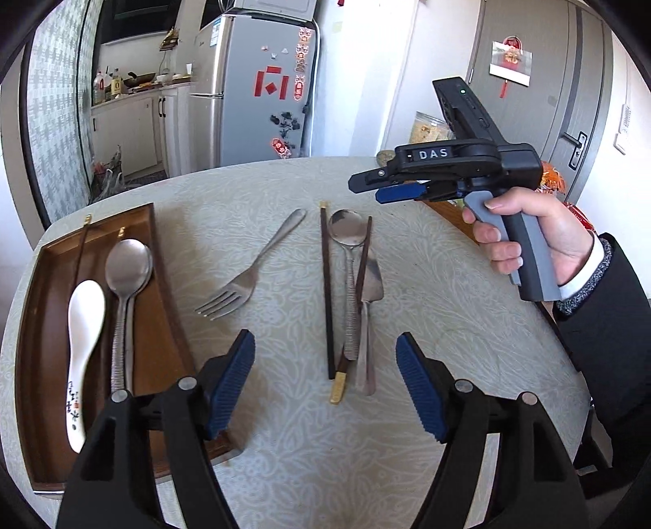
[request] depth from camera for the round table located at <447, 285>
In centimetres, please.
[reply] 25.7
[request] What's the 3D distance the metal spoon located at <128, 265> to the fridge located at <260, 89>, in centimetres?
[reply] 83.2
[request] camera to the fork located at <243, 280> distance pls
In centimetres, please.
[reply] 21.5
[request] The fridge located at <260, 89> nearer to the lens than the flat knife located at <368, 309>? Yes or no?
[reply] no
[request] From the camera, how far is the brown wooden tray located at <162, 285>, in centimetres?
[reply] 16.3
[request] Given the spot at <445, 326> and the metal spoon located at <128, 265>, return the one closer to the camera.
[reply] metal spoon located at <128, 265>
